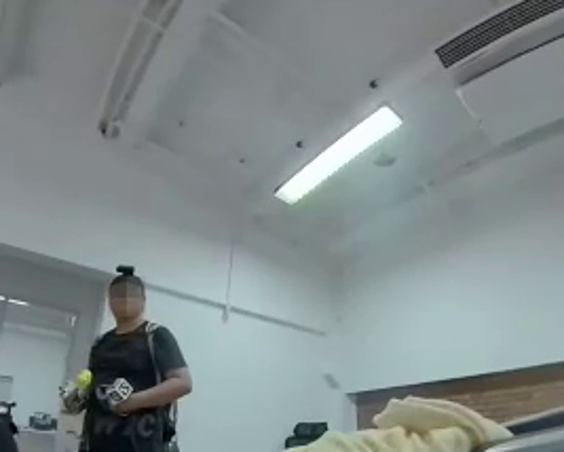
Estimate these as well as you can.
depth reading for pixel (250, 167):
3.54 m
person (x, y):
(127, 419)
